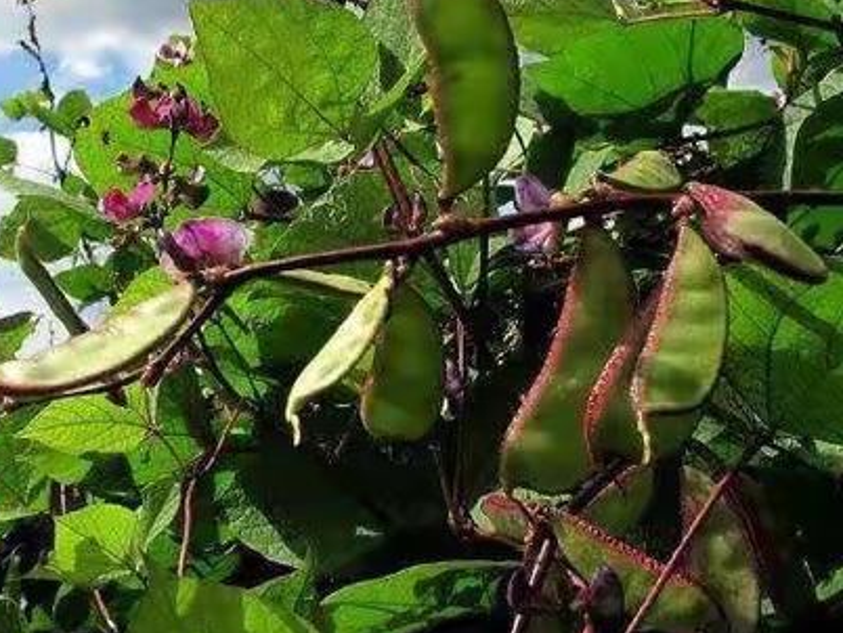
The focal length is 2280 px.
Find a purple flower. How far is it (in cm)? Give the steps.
Location: (204, 244)
Edges: (162, 252), (250, 235)
Size in the image = sqrt((250 - 162)^2 + (252 - 235)^2) = 90 px
Real size ≈ 2.8 cm
Distance from the camera = focal length * real size / size in the image = 2280 * 2.8 / 90 = 70.9 cm
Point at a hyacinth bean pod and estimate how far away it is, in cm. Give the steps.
Location: (569, 374)
Edges: (531, 487), (613, 242)
Size in the image = sqrt((613 - 531)^2 + (487 - 242)^2) = 258 px
Real size ≈ 6.7 cm
Distance from the camera = focal length * real size / size in the image = 2280 * 6.7 / 258 = 59.2 cm
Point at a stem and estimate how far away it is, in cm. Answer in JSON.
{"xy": [665, 575], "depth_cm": 59.4}
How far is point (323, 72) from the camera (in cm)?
73.2
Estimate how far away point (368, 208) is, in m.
0.786
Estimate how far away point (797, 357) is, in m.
0.657
